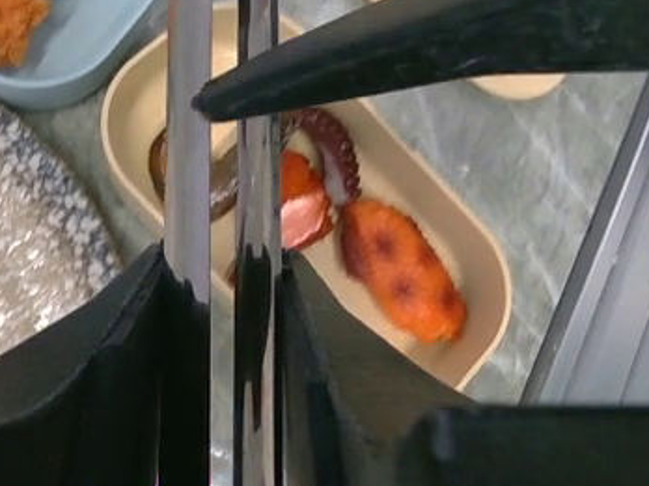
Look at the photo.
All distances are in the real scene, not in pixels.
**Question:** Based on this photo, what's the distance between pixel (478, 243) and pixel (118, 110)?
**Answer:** 165 millimetres

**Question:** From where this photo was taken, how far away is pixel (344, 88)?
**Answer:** 97 millimetres

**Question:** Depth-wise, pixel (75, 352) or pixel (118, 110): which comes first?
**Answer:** pixel (75, 352)

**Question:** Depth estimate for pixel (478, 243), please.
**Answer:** 329 millimetres

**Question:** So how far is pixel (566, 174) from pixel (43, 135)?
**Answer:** 262 millimetres

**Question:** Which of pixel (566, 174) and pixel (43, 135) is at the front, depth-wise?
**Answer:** pixel (43, 135)

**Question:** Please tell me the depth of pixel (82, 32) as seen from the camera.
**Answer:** 315 millimetres

